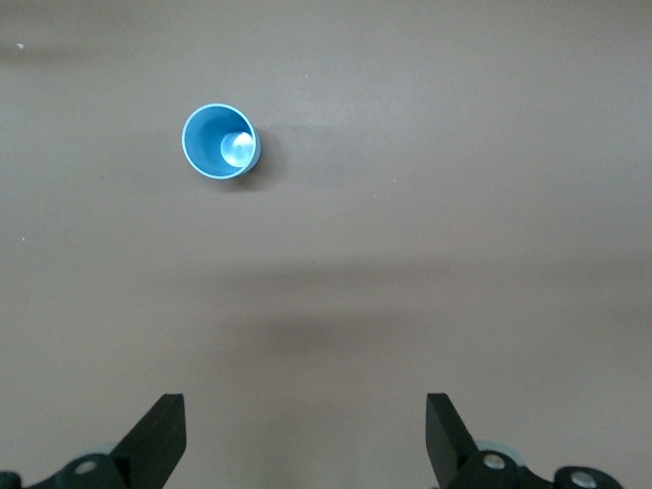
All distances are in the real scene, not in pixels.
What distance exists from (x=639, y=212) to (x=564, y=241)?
0.362 feet

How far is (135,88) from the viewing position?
52.5 cm

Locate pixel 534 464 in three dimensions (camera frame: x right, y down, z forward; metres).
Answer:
(0.308, 0.325, 0.592)

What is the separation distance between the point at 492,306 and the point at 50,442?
0.670 m

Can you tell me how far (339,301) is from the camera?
56.8cm

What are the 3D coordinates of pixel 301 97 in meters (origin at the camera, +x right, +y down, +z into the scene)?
(-0.031, -0.189, 0.528)

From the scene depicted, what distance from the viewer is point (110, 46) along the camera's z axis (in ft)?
1.696

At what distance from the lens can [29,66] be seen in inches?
20.45

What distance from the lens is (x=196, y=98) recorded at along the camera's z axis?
52.8 centimetres

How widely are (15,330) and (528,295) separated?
72.2 centimetres

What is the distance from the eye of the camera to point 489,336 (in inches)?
22.72

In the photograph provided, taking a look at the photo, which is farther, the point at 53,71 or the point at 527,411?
the point at 527,411

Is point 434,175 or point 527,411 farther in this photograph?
point 527,411

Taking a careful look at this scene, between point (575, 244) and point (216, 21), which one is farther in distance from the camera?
point (575, 244)

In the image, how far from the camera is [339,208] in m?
0.552

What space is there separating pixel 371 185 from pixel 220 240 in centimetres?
21.6

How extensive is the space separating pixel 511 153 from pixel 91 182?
55.9 cm

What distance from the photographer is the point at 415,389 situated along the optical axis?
0.581 metres

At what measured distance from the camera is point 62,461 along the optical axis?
23.65 inches

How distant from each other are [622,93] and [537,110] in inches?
4.49

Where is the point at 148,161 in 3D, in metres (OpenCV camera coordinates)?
(-0.232, -0.109, 0.539)
